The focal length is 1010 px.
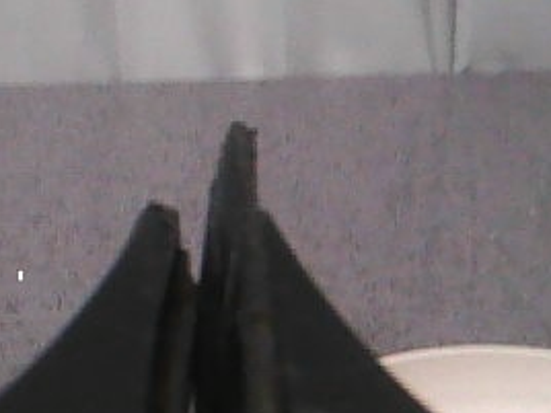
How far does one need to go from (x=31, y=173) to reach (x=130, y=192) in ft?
0.223

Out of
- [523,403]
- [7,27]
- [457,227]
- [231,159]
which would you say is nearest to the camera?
[231,159]

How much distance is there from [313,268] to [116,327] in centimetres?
43.4

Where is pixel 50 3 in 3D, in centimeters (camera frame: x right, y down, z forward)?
(-16.6, -14.9, 72.5)

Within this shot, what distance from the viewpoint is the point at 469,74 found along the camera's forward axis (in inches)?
30.49

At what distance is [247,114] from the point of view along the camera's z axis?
0.702 metres

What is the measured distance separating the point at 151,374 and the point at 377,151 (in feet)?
1.887

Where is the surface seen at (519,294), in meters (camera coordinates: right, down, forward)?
(0.116, 0.041, 0.506)

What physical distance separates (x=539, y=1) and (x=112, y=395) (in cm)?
73.4

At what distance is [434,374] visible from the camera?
40.9cm

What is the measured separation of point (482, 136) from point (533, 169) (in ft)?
0.173

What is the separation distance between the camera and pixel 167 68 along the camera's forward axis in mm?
761

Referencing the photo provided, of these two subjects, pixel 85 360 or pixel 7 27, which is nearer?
pixel 85 360

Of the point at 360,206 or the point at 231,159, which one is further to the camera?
the point at 360,206

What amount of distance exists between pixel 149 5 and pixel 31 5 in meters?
0.087

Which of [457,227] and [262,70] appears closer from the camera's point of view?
[457,227]

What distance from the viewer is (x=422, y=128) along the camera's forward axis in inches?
26.86

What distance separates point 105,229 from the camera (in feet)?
1.833

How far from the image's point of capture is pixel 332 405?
0.267 feet

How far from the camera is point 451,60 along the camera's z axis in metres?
0.782

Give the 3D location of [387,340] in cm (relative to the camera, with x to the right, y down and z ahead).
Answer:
(5.0, 5.9, 47.3)

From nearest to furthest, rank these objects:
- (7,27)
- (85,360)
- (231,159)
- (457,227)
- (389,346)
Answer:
(85,360)
(231,159)
(389,346)
(457,227)
(7,27)

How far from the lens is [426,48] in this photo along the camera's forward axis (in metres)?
0.774
